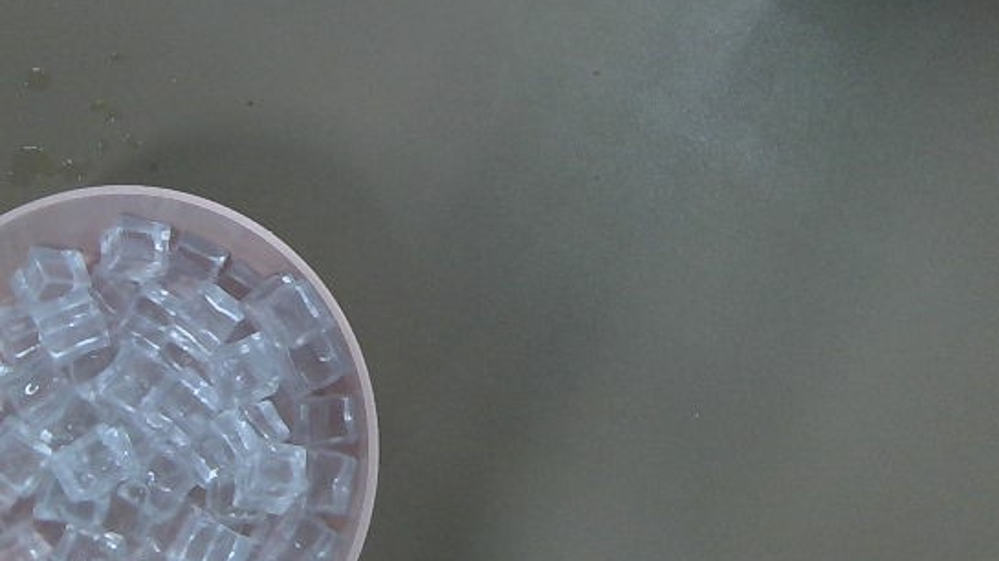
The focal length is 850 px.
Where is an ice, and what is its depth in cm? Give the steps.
Position in the image: (136, 244)
Opposite edges: (100, 241), (167, 254)
Size in the image = √((167 − 100)² + (254 − 241)²) = 68 px
True size ≈ 2.7 cm
Depth = focal length × true size ÷ size in the image = 850 × 2.7 ÷ 68 = 33.8 cm
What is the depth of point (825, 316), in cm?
39.6
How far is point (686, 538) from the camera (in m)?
0.385
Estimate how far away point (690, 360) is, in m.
0.396
